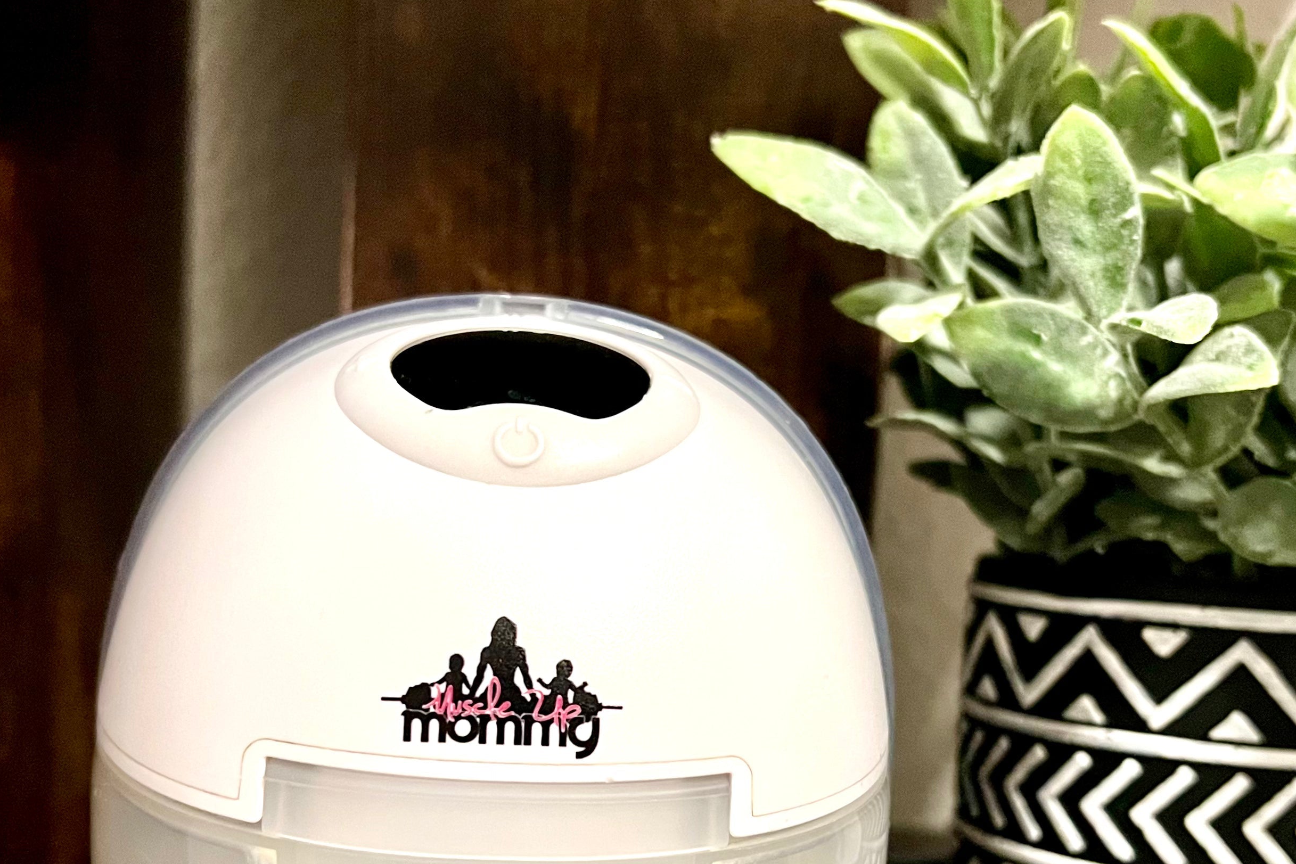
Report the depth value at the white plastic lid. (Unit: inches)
9
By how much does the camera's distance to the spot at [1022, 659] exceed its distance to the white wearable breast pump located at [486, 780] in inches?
4
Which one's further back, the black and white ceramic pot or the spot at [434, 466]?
black and white ceramic pot
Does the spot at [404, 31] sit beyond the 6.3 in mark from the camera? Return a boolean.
true
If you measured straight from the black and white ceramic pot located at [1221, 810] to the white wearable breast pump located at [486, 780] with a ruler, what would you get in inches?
5
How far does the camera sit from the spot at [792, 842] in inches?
10
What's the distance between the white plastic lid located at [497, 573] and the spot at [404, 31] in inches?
7
